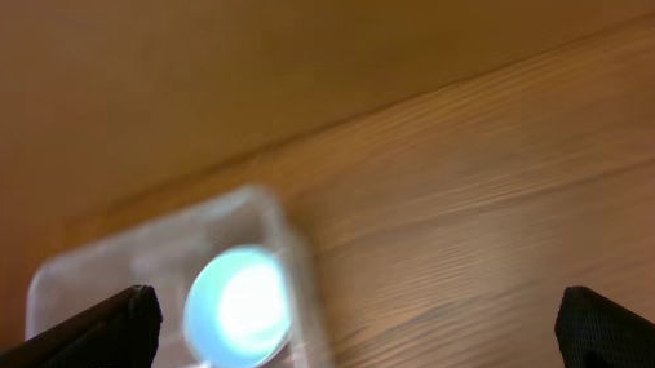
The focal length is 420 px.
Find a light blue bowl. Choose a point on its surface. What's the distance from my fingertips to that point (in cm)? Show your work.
Where the fingertips would meet: at (350, 311), depth ~ 9.5 cm
Light blue bowl: at (235, 311), depth ~ 47.8 cm
Forward = object depth - fingertip depth = 47.8 - 9.5 = 38.3 cm
Right of the fingertips ~ -13.2 cm
Down from the fingertips ~ 14.2 cm
Total distance = sqrt(forward**2 + right**2 + down**2) = sqrt(38.3**2 + (-13.2)**2 + 14.2**2) = 42.9 cm
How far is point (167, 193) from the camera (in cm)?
60.0
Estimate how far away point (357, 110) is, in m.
0.550
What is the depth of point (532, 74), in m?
0.523
